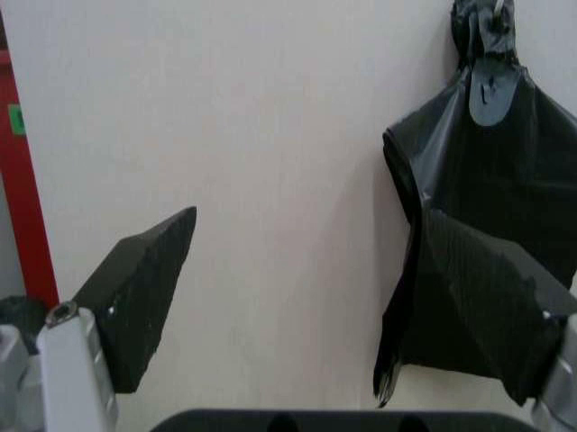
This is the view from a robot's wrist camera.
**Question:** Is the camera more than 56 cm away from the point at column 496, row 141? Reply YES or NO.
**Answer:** NO

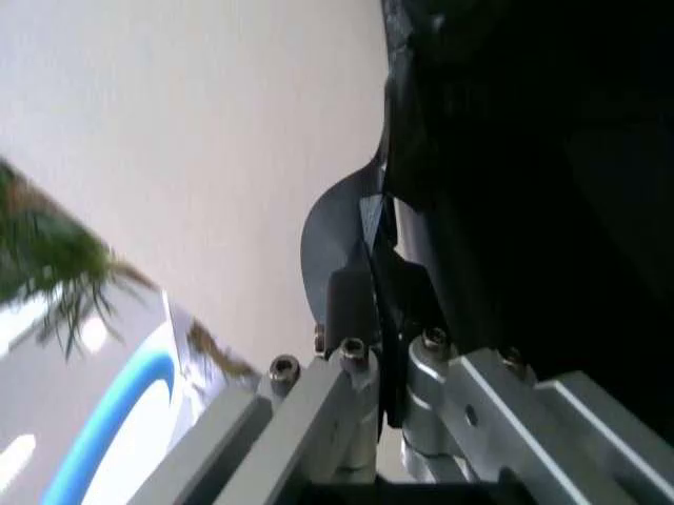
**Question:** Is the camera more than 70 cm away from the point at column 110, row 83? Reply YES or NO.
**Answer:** NO

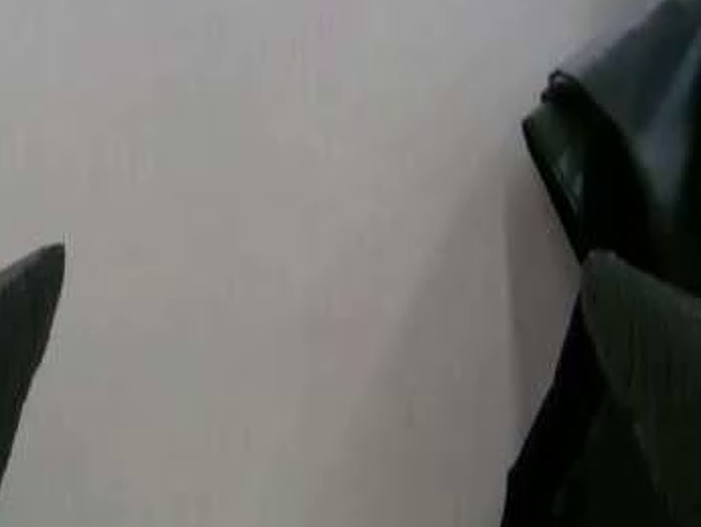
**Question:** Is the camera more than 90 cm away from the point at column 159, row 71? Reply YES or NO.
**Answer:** NO

